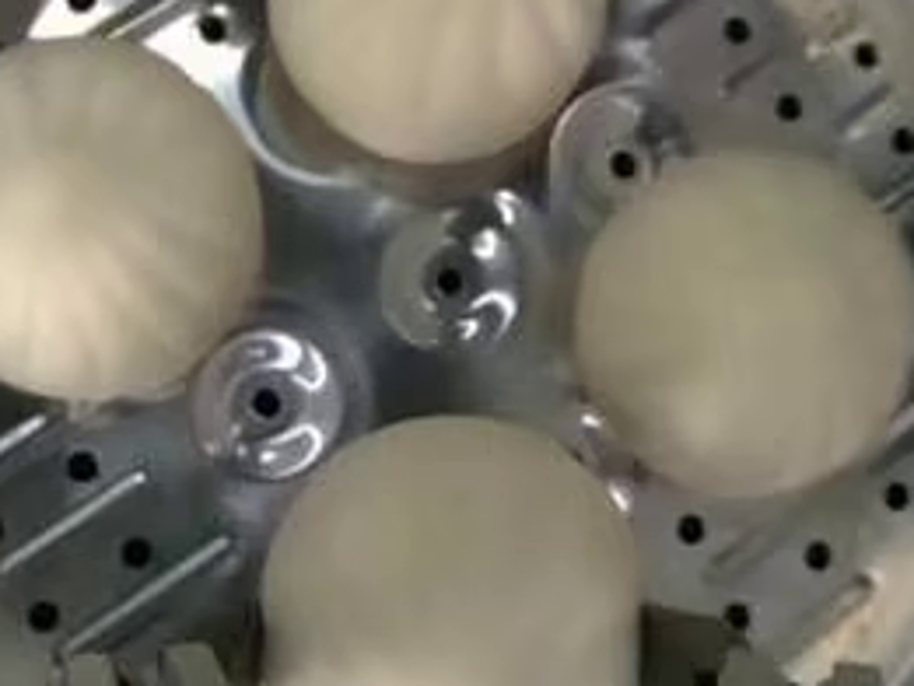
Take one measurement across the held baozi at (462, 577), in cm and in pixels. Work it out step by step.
Physical size ≈ 7.5 cm
Edges: (264, 577), (639, 577)
Size in pixels = 639 − 264 = 375 px
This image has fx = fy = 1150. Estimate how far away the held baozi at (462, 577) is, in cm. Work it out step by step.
Depth = focal length × physical size / size in pixels = 1150 × 7.5 / 375 = 23.0 cm
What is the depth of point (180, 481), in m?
0.262
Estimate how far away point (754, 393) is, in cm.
23.2
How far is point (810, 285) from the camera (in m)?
0.226
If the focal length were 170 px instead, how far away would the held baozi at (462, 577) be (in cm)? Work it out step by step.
Depth = focal length × physical size / size in pixels = 170 × 7.5 / 375 = 3.4 cm
